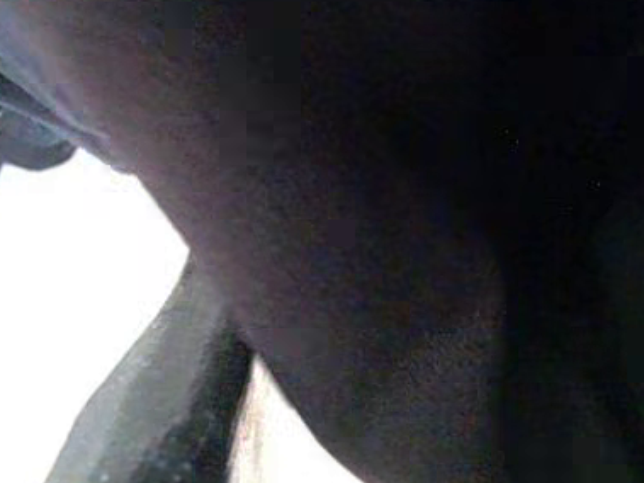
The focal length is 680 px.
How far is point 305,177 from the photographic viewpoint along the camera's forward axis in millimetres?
56

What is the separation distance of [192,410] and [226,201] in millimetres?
18

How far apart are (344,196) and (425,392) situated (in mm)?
19

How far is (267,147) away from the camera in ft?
0.18

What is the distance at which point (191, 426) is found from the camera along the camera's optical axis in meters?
0.06

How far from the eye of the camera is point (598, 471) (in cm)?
7.1

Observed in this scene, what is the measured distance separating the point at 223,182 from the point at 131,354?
18 millimetres

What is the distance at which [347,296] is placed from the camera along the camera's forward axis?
2.28 inches

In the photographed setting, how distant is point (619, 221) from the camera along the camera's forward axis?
7.0cm

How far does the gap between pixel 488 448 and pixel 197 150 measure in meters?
0.04

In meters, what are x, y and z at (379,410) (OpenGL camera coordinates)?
(0.005, -0.015, -0.060)

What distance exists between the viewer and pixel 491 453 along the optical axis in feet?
0.21

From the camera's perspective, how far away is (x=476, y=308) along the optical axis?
0.06 m

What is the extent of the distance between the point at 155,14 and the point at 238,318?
2.6cm

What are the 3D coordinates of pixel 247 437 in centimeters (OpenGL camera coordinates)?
(-0.6, -1.7, -6.0)

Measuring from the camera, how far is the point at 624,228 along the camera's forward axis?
0.07 m

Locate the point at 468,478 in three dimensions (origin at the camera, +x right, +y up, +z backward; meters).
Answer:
(0.014, -0.023, -0.065)
